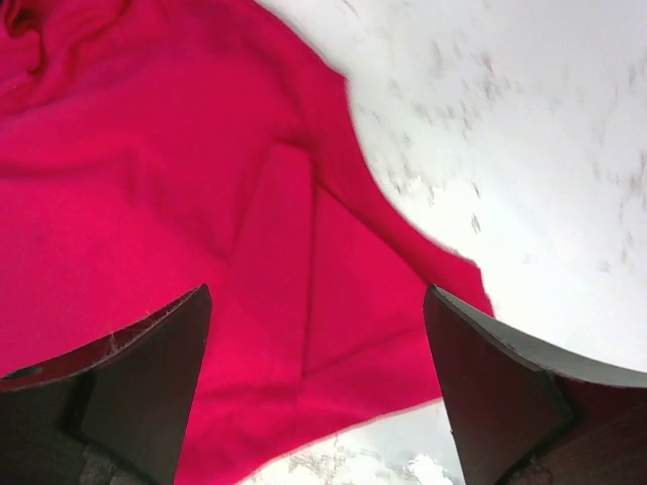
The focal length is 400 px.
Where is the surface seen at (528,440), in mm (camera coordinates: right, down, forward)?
(40, 38, 76)

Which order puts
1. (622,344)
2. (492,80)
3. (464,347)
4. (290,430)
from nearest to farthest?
(464,347) < (492,80) < (622,344) < (290,430)

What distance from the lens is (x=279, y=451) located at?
0.304 meters

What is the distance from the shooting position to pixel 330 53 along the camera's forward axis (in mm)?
243

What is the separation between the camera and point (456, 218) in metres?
0.252

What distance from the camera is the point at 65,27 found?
0.811ft

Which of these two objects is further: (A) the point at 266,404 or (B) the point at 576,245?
(A) the point at 266,404

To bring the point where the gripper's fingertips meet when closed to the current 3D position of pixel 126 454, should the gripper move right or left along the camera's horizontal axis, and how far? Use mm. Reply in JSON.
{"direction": "left", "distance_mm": 41}

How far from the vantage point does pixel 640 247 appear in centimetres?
24.0

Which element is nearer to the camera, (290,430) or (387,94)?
(387,94)

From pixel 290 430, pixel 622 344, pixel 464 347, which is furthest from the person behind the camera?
pixel 290 430

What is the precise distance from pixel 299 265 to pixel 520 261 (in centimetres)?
14.4

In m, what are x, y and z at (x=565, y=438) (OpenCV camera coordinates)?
(0.040, 0.032, 0.065)

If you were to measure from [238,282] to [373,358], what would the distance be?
110mm

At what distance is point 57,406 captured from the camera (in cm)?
6.4

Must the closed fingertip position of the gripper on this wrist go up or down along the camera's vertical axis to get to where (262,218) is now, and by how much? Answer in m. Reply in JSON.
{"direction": "up", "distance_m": 0.037}

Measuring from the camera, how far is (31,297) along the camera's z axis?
310 mm

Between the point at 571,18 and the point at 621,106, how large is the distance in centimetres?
5.8

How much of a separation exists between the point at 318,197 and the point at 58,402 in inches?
8.22

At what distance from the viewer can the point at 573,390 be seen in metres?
0.062

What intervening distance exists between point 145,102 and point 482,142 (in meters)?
0.219

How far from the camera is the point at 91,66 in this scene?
0.843 feet

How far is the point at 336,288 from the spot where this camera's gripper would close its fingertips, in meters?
0.124

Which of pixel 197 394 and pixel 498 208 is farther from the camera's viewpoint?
pixel 197 394

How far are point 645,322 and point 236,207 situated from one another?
0.276 metres

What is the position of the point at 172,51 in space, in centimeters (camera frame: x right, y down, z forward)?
(-9.5, -12.3, 25.0)

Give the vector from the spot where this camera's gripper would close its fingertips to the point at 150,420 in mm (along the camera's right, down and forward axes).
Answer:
(-41, 23, -52)
